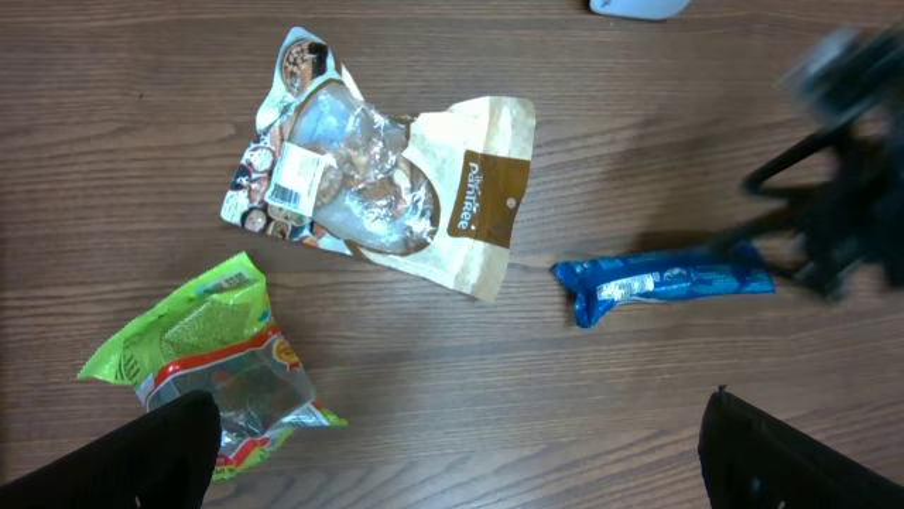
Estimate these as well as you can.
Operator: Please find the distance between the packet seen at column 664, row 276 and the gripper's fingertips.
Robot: 32.9 cm
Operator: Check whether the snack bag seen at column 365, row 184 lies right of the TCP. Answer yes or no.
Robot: no
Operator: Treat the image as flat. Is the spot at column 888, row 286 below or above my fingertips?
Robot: above
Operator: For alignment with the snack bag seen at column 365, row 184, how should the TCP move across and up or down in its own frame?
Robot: left 6.8 cm / down 3.4 cm
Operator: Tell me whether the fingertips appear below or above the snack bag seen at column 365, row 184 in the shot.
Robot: below
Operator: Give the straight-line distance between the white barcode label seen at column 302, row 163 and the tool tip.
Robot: 28.8 cm
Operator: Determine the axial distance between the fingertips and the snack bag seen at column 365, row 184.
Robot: 26.9 cm
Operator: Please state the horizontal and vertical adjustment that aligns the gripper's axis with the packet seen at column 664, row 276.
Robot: right 17.2 cm / down 10.8 cm
